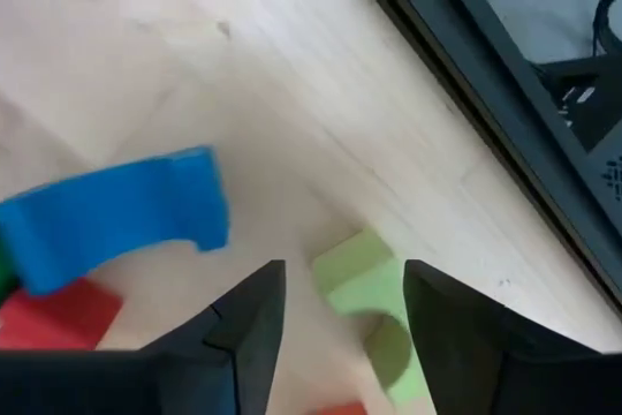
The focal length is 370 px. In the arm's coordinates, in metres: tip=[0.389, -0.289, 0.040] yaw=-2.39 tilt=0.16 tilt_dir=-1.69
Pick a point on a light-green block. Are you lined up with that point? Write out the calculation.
Light-green block: at (356, 277)
Where the gripper would land: (323, 230)
Offset right in the picture ≈ 0.010 m
Offset up in the picture ≈ -0.012 m
Picture right, in the arm's axes = (cos(yaw), sin(yaw)) = (cos(-2.39), sin(-2.39)) = (-0.731, -0.683)
Picture up, in the arm's axes = (-sin(yaw), cos(yaw)) = (0.683, -0.731)
Move = offset right * picture right + offset up * picture up = 0.010 * (-0.731, -0.683) + (-0.012) * (0.683, -0.731) = (-0.016, 0.002) m
Goal = tip + move = (0.389, -0.289) + (-0.016, 0.002) = (0.373, -0.287) m
Distance to move = sqrt((-0.016)^2 + 0.002^2) = 0.016 m
Lined up (within 0.02 m)? 0.016 < 0.02, so yes
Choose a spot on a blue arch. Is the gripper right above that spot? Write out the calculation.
Blue arch: at (112, 225)
Where the gripper would land: (323, 230)
Offset right in the picture ≈ -0.072 m
Offset up in the picture ≈ 0.010 m
Picture right, in the arm's axes = (cos(yaw), sin(yaw)) = (cos(-2.39), sin(-2.39)) = (-0.731, -0.683)
Picture up, in the arm's axes = (-sin(yaw), cos(yaw)) = (0.683, -0.731)
Move = offset right * picture right + offset up * picture up = -0.072 * (-0.731, -0.683) + 0.010 * (0.683, -0.731) = (0.059, 0.042) m
Goal = tip + move = (0.389, -0.289) + (0.059, 0.042) = (0.448, -0.247) m
Distance to move = sqrt(0.059^2 + 0.042^2) = 0.072 m
Lined up (within 0.02 m)? 0.072 >= 0.02, so no
